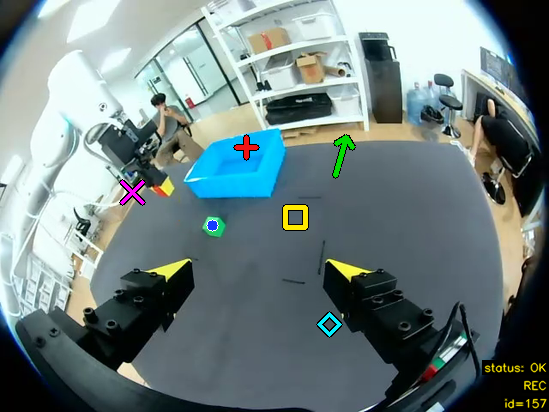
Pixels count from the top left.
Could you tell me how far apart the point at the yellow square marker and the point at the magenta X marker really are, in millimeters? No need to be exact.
3652
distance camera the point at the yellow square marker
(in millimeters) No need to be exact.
329
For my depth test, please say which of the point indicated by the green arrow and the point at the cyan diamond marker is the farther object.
point indicated by the green arrow
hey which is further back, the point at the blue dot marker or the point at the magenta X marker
point at the magenta X marker
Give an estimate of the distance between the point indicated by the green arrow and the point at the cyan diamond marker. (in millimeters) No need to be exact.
1731
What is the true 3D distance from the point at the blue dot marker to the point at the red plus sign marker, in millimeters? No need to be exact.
245
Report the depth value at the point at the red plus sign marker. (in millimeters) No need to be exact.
489
